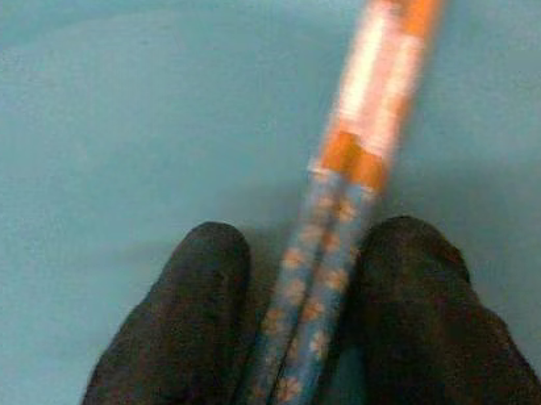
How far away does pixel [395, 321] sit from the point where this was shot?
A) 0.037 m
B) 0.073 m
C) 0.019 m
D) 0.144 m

B

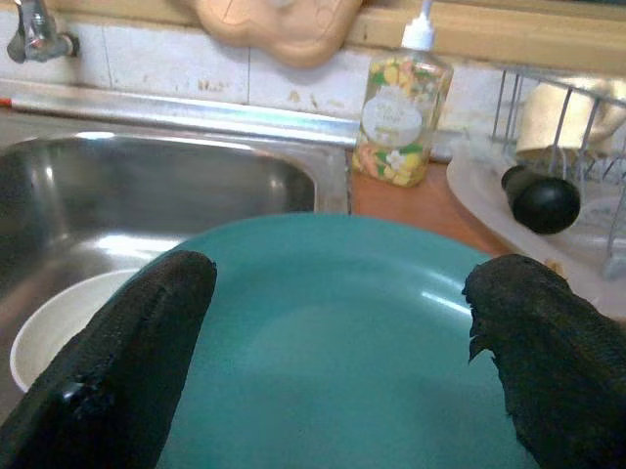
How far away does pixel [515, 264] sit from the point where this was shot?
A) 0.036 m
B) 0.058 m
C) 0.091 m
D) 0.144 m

C

